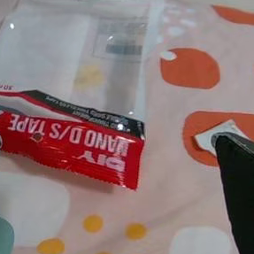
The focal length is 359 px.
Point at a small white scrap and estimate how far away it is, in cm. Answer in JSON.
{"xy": [206, 139], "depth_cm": 26.0}
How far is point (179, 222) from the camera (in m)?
0.238
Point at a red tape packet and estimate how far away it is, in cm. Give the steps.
Position in the image: (56, 139)
Edge pixels: (44, 164), (63, 101)
Apparent size = √((63 - 44)² + (164 - 101)²) = 66 px
True size ≈ 4.4 cm
Depth = focal length · true size / apparent size = 359 · 4.4 / 66 = 23.9 cm
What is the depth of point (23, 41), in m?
0.277
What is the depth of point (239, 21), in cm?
35.1
